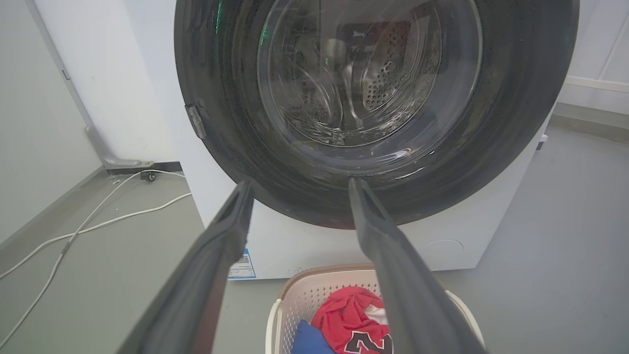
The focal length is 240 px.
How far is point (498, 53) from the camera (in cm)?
28.9
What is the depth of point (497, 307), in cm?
51.3
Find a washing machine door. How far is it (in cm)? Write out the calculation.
Location: (516, 99)
Endpoints: (187, 114), (547, 114)
Apparent span = 547 - 187 = 360 px
True span ≈ 48.0 cm
Distance from the camera = focal length * true span / apparent span = 240 * 48.0 / 360 = 32.0 cm
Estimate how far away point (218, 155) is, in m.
0.35
